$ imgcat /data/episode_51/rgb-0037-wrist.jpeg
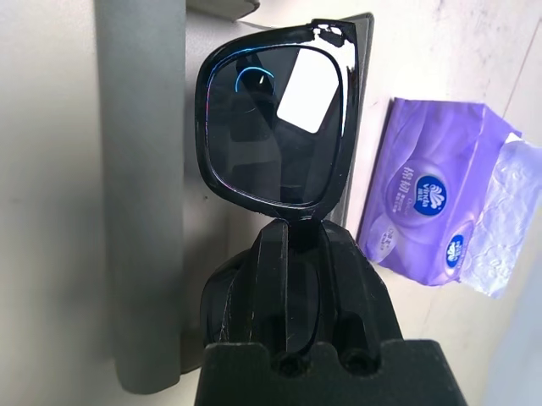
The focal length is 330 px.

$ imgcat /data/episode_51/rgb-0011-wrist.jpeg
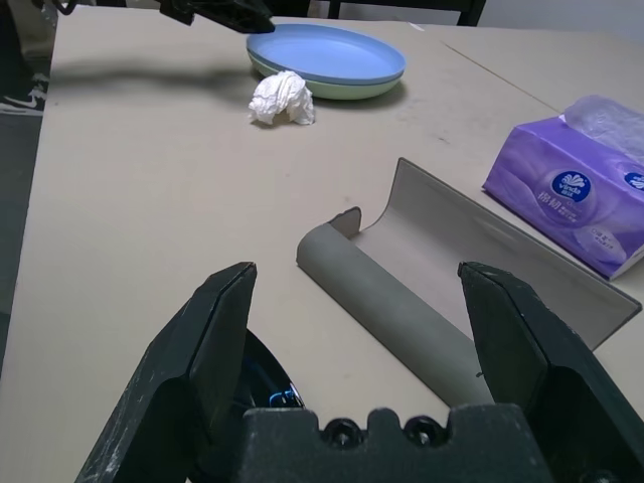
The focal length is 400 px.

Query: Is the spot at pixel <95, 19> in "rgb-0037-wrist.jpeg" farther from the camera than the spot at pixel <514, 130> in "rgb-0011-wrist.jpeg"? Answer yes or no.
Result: no
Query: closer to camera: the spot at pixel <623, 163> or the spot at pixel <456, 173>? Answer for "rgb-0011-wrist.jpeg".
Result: the spot at pixel <623, 163>
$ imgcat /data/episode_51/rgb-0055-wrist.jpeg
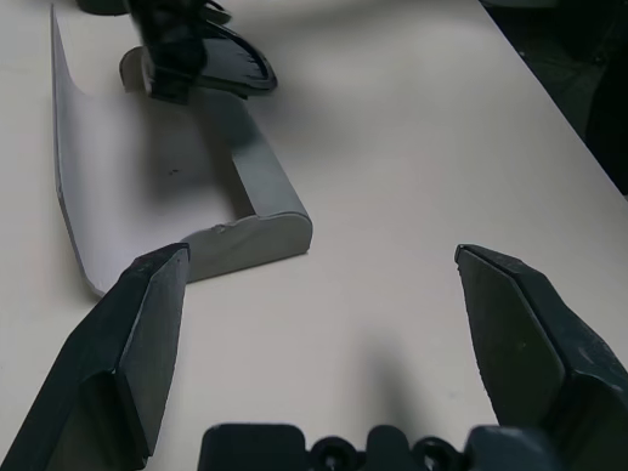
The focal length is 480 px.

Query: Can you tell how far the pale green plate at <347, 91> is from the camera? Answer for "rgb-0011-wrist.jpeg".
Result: 412 mm
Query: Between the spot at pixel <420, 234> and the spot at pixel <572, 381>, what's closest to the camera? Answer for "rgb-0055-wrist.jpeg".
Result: the spot at pixel <572, 381>
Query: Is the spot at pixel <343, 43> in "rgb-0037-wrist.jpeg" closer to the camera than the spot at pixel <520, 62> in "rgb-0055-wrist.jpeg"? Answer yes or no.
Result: yes
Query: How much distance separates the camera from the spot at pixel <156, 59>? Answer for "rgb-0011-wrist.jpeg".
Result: 443 mm
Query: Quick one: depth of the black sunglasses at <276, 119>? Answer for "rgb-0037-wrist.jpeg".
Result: 108 mm
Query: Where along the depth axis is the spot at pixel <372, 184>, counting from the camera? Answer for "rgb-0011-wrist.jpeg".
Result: 323 mm
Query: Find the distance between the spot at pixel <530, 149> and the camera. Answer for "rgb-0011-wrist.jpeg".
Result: 297 mm
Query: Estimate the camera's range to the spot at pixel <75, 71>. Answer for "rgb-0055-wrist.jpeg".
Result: 285 mm
